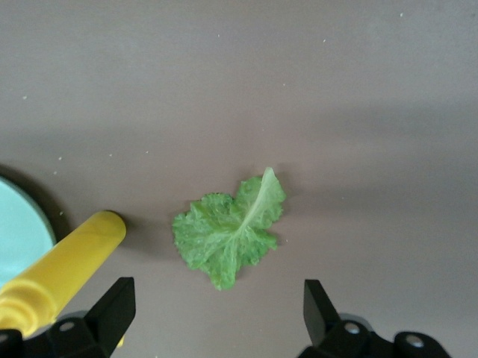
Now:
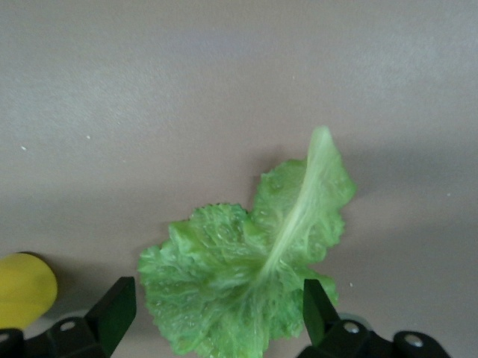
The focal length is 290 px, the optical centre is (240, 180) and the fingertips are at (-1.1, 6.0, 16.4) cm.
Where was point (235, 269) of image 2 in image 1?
[224, 228]
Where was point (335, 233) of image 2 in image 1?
[277, 215]
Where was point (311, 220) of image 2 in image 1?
[263, 208]
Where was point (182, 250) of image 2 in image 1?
[197, 217]
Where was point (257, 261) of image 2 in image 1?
[235, 225]
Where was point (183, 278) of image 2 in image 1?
[196, 231]
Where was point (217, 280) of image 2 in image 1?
[214, 233]
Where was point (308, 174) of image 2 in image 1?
[261, 188]
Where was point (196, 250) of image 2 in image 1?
[204, 217]
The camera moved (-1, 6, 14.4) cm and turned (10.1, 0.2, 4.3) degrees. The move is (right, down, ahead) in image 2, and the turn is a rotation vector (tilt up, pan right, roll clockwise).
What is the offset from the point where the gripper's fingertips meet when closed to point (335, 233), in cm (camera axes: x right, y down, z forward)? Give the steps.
Same point in image 1: (277, 215)
Lens distortion: small
With the camera's turn undone = (277, 215) rotated by (-10.1, -0.2, -4.3) degrees = (282, 265)
Shift in x = 282 − 335 = -53 px
Pixels from centre = 282 − 240 = 42 px
Depth = (focal length × move right − pixels from centre × move ahead) / shift = (290 × (-1) − 42 × 14.4) / (-53) = (-290 − 604.8) / (-53) = -894.8 / (-53) = 16.9 cm
Right of the camera = (x − centre x) × depth / focal length = (335 − 240) × 16.9 / 290 = 5.5 cm
Down from the camera = (y − centre y) × depth / focal length = (233 − 180) × 16.9 / 290 = 3.1 cm
Offset = (right, down, depth) − fingertips = (5.5, 3.1, 16.9) − (-1.1, 6.0, 16.4) = (6.6, -2.9, 0.5) cm
Would closing now pinch that exact spot? no
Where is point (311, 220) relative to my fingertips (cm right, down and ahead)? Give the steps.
Same point in image 1: (263, 208)
Lens distortion: small
With the camera's turn undone = (263, 208) rotated by (-10.1, -0.2, -4.3) degrees = (267, 259)
Shift in x = 267 − 311 = -44 px
Pixels from centre = 267 − 240 = 27 px
Depth = (focal length × move right − pixels from centre × move ahead) / shift = (290 × (-1) − 27 × 14.4) / (-44) = (-290 − 388.8) / (-44) = -678.8 / (-44) = 15.4 cm
Right of the camera = (x − centre x) × depth / focal length = (311 − 240) × 15.4 / 290 = 3.8 cm
Down from the camera = (y − centre y) × depth / focal length = (220 − 180) × 15.4 / 290 = 2.1 cm
Offset = (right, down, depth) − fingertips = (3.8, 2.1, 15.4) − (-1.1, 6.0, 16.4) = (4.9, -3.9, -1.0) cm
Would closing now pinch that exact spot? no
